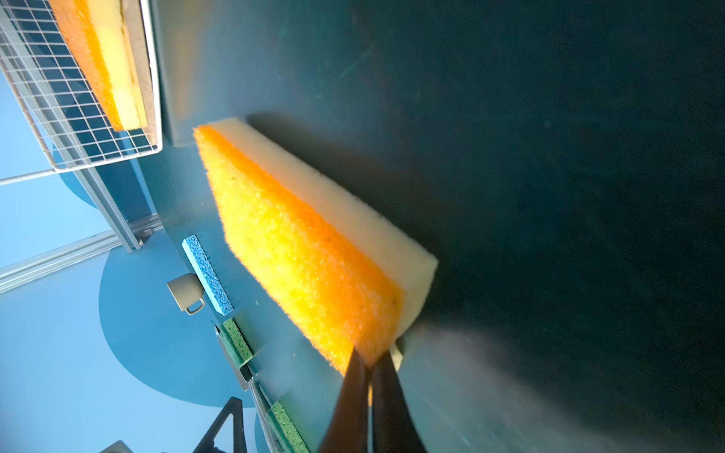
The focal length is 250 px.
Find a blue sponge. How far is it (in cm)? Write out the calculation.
Pixel: (192, 247)
Edge pixels: (187, 237), (226, 314)
Size in the image = sqrt((226 - 187)**2 + (314 - 237)**2) = 86 px
Physical size ~ 11.9 cm
Distance = focal length * physical size / size in the image = 250 * 11.9 / 86 = 34.6 cm
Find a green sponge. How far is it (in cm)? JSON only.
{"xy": [232, 338], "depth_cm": 41.6}
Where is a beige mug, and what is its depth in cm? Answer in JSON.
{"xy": [184, 287], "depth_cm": 55.1}
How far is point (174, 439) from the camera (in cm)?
57.9
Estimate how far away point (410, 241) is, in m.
0.08
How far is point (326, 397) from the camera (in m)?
0.21
